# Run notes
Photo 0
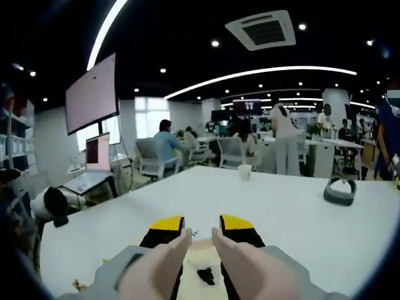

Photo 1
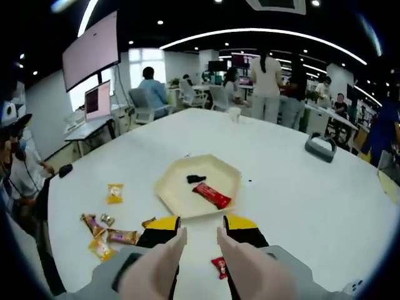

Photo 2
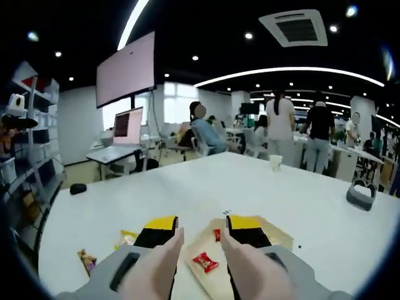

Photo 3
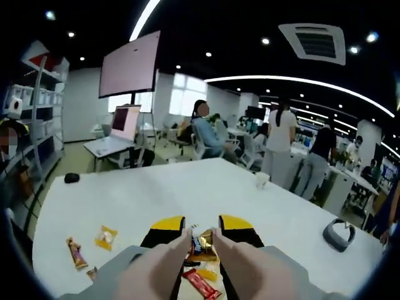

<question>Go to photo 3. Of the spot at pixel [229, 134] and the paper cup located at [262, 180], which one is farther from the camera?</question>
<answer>the spot at pixel [229, 134]</answer>
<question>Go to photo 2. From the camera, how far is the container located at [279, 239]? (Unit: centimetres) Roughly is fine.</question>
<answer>roughly 21cm</answer>
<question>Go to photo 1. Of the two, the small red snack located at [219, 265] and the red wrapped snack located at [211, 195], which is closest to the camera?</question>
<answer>the small red snack</answer>
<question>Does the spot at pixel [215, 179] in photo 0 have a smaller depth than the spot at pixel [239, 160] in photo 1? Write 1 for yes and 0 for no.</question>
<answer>0</answer>
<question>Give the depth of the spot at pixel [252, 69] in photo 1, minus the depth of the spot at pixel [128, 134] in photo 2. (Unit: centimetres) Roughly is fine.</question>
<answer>61cm</answer>
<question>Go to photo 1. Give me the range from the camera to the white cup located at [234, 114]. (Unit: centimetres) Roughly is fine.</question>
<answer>roughly 73cm</answer>
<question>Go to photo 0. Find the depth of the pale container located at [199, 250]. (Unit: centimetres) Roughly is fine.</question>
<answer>roughly 27cm</answer>
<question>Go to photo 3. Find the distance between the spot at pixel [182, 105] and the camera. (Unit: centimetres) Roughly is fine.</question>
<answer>roughly 498cm</answer>
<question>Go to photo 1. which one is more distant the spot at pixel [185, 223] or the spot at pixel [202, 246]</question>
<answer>the spot at pixel [185, 223]</answer>
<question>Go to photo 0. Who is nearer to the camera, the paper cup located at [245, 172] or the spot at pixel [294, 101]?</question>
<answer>the paper cup located at [245, 172]</answer>
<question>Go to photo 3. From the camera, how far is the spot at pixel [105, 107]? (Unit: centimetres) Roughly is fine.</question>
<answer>roughly 326cm</answer>
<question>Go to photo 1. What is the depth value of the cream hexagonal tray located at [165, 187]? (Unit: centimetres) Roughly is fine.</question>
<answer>roughly 33cm</answer>
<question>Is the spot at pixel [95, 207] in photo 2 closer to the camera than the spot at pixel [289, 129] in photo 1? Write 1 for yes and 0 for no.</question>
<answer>1</answer>
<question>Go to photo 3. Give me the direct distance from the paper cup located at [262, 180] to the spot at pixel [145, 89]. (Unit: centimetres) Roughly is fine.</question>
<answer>roughly 75cm</answer>
